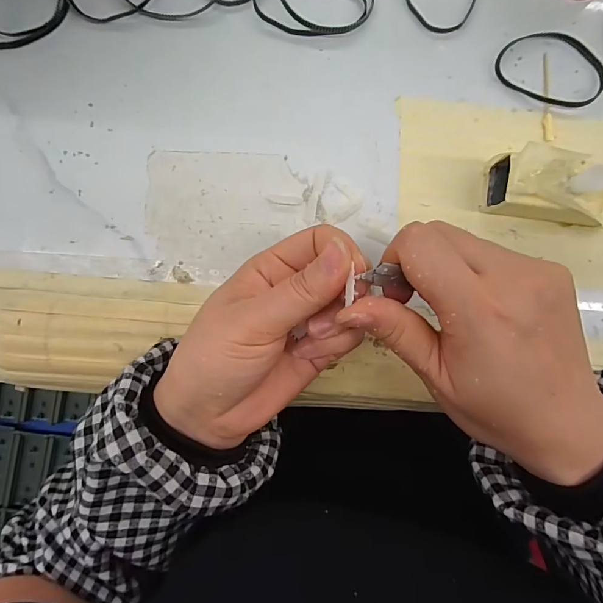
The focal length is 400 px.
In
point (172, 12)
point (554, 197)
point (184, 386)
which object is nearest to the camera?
point (184, 386)

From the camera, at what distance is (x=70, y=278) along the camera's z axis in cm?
25.7

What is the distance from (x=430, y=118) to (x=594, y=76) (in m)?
0.111

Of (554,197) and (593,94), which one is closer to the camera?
(554,197)

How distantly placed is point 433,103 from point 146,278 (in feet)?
0.722

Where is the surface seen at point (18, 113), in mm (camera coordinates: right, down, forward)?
(-186, -124, 250)

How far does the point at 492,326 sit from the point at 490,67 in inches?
7.77

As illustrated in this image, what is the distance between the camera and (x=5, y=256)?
0.831 feet

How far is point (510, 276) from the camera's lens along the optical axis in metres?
0.162

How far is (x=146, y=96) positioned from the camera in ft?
0.820

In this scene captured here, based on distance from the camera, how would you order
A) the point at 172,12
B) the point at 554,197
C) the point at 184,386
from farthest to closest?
1. the point at 172,12
2. the point at 554,197
3. the point at 184,386

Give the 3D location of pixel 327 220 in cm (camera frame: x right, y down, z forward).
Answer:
(1.6, -5.3, 25.4)

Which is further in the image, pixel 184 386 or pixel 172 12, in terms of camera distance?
pixel 172 12

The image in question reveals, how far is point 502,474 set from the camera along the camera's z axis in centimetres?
21.6

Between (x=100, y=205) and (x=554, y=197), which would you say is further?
(x=100, y=205)

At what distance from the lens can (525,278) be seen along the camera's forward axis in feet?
0.531

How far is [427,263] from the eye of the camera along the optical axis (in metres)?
0.160

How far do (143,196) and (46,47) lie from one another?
11.9cm

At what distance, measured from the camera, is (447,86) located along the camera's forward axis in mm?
254

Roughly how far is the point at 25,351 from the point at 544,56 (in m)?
0.384

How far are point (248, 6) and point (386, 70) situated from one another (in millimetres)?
100

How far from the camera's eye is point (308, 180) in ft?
0.834

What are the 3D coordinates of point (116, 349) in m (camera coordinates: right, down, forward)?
(-0.115, 0.029, 0.252)
